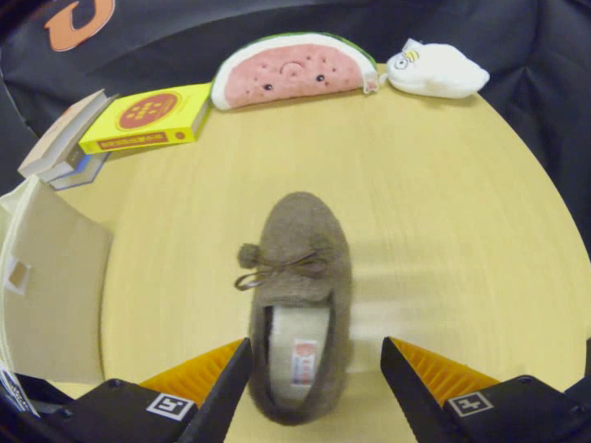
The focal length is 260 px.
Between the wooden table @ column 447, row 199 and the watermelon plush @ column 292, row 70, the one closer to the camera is the wooden table.
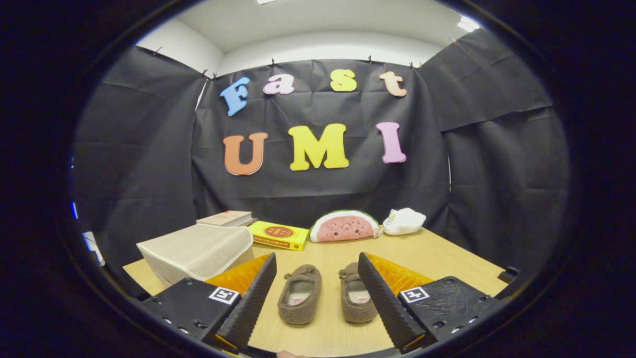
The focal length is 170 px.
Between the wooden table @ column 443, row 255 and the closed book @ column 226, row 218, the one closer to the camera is the wooden table.
